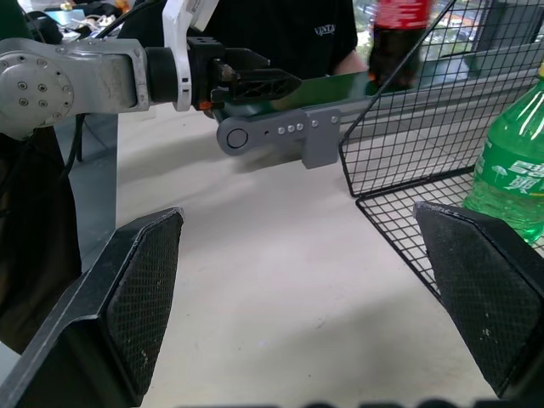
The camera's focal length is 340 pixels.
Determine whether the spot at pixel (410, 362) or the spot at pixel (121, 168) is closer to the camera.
the spot at pixel (410, 362)
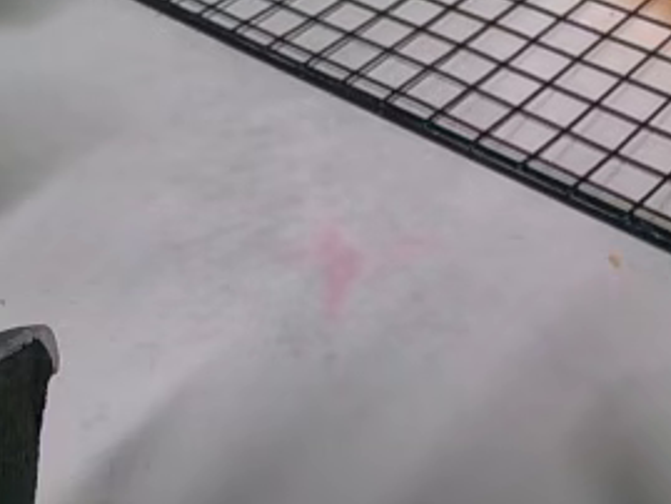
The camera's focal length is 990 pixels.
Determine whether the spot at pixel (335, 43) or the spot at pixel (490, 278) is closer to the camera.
the spot at pixel (490, 278)
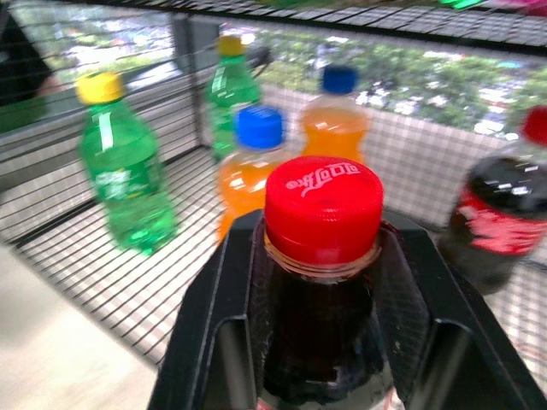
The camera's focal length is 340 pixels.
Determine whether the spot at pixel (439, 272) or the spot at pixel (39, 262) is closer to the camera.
the spot at pixel (439, 272)
